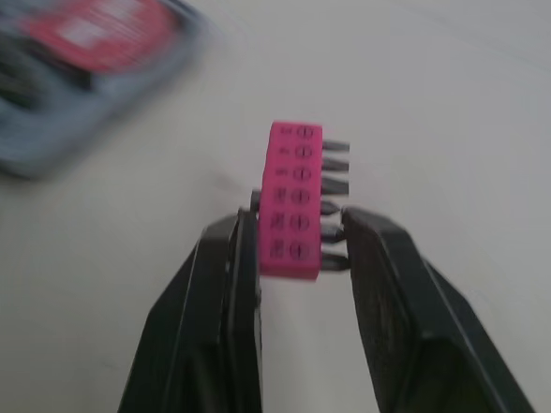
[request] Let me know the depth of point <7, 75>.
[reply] It's 163 millimetres away.
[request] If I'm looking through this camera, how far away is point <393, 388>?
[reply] Close to 65 millimetres.
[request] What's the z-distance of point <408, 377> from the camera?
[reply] I'd say 61 millimetres.
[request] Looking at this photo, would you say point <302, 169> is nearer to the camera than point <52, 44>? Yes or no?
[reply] yes
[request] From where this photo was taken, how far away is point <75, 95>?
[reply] Roughly 164 millimetres.
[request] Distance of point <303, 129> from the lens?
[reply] Point <303, 129> sits about 111 millimetres away.
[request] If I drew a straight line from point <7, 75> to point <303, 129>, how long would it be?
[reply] The distance is about 145 millimetres.
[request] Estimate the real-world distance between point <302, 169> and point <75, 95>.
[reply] Best guess: 124 millimetres.
